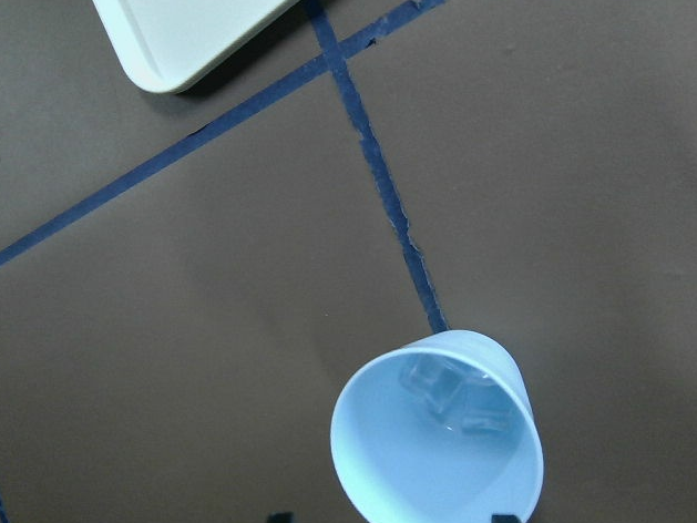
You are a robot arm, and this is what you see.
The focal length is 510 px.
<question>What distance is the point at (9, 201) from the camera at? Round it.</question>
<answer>I'd say 37 centimeters.</answer>
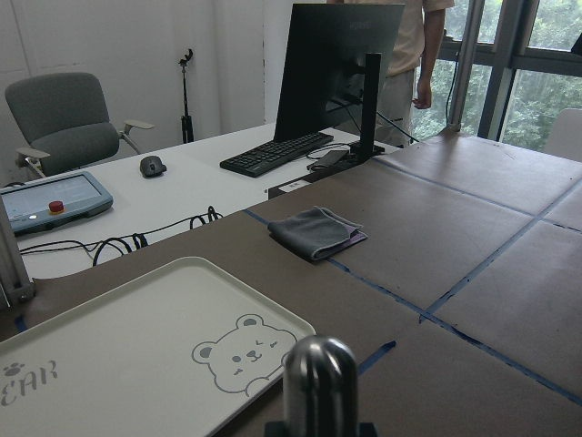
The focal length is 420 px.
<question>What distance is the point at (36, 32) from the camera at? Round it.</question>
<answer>I'd say 217 centimeters.</answer>
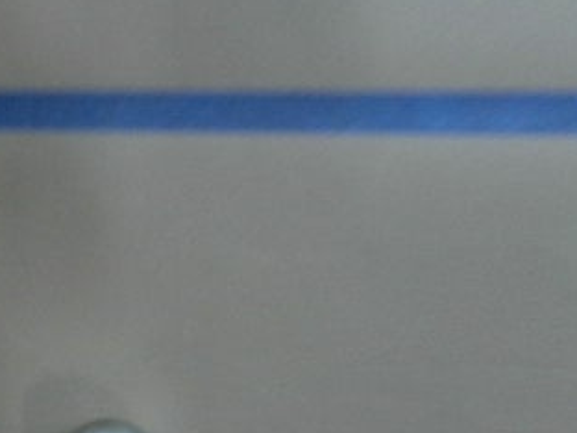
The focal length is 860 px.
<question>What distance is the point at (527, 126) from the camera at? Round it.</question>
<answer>I'd say 23 centimeters.</answer>
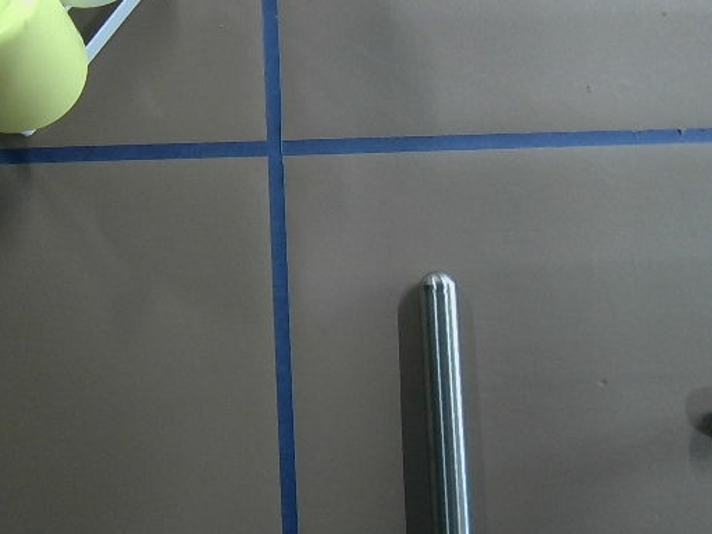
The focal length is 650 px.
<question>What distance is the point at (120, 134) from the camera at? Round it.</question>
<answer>I'd say 40 centimeters.</answer>
